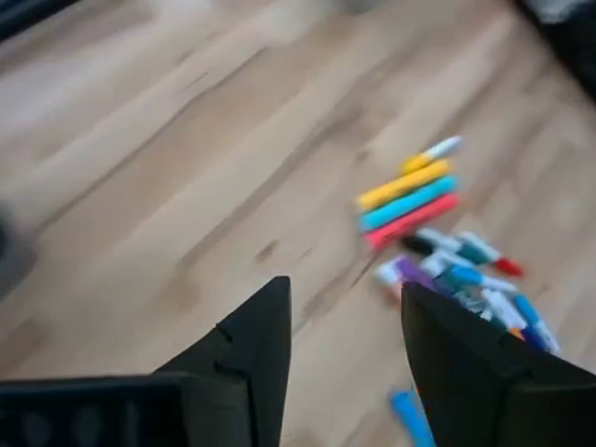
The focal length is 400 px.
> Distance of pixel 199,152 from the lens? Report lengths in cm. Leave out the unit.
37.1
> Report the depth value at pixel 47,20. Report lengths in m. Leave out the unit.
0.355
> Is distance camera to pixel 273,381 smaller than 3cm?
No
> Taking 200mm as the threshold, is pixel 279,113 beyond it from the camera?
Yes
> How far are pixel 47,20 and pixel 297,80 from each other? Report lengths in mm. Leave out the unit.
225
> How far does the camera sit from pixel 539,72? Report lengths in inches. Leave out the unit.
20.4
